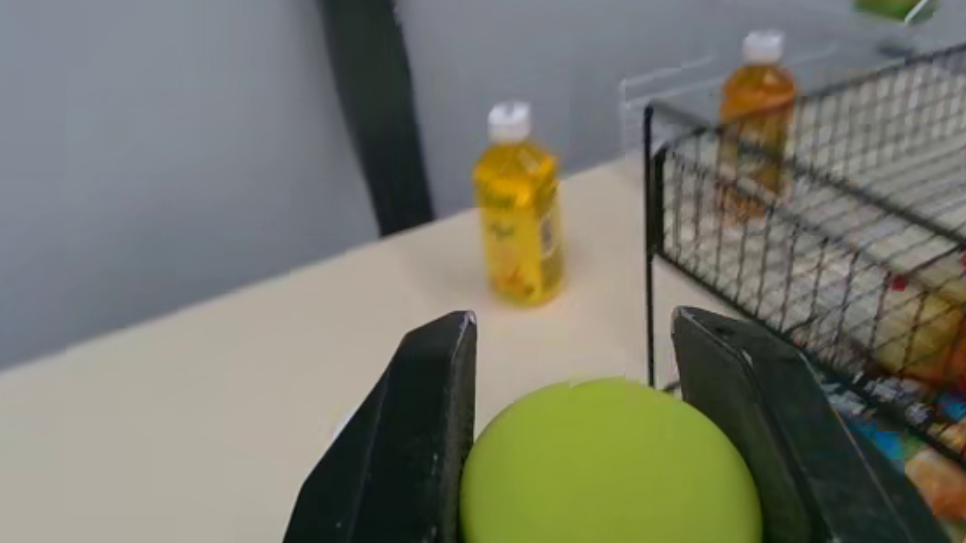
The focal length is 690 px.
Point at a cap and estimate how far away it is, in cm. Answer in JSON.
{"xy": [610, 535], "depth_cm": 6.5}
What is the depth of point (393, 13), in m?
0.69
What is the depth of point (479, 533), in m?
0.07
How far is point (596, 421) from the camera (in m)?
0.08
